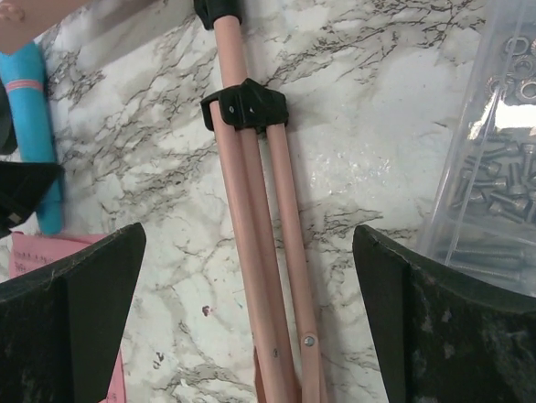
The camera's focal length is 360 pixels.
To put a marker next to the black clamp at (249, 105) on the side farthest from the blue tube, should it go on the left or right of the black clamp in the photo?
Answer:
Right.
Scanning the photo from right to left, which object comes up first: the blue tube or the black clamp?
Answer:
The black clamp.
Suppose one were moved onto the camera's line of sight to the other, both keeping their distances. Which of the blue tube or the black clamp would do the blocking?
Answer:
The black clamp.
